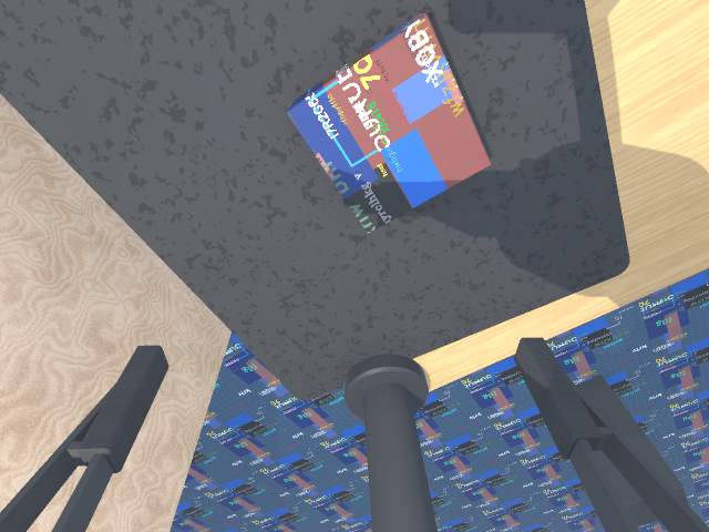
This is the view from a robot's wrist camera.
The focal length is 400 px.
(1) distance from the spot at (651, 13) to the box at (391, 125)?
Solution: 18 centimeters
(2) The box at (391, 125) is less than 11 centimeters from camera, true?
Solution: Nope
(3) What's the straight distance from the spot at (350, 238) over to the spot at (201, 488)?
Solution: 206 centimeters
(4) The spot at (300, 510) or the spot at (350, 238), farther from camera?
Solution: The spot at (300, 510)
